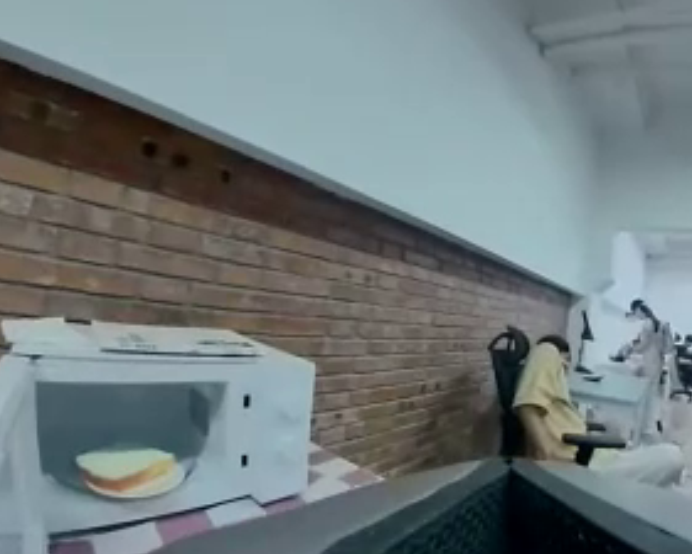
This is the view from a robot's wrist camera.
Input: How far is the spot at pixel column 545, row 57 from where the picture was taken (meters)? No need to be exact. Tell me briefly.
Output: About 1.9 metres from the camera.
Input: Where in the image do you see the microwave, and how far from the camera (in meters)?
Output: column 168, row 380, 0.6 metres
